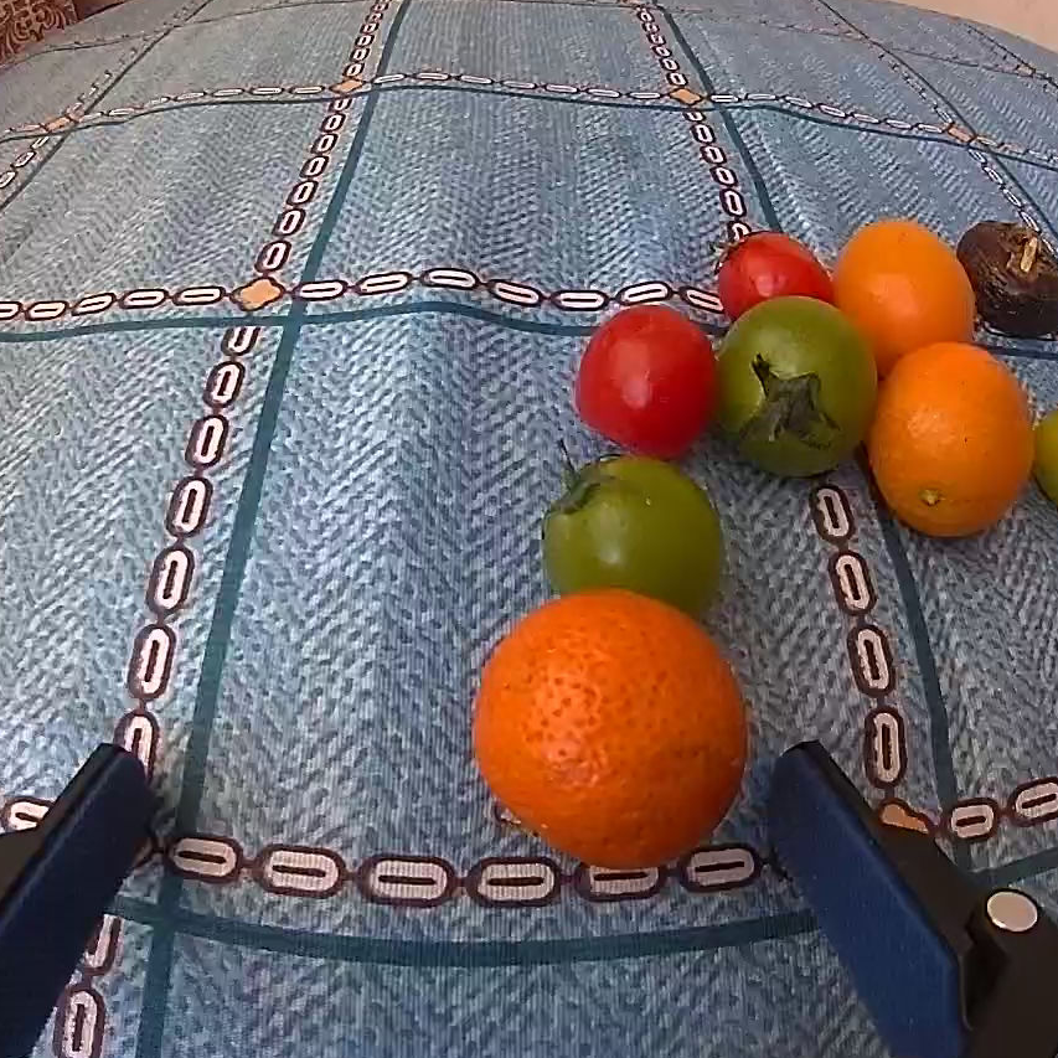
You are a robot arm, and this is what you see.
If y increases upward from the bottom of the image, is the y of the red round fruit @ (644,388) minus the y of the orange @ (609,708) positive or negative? positive
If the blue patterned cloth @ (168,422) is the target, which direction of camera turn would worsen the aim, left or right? right
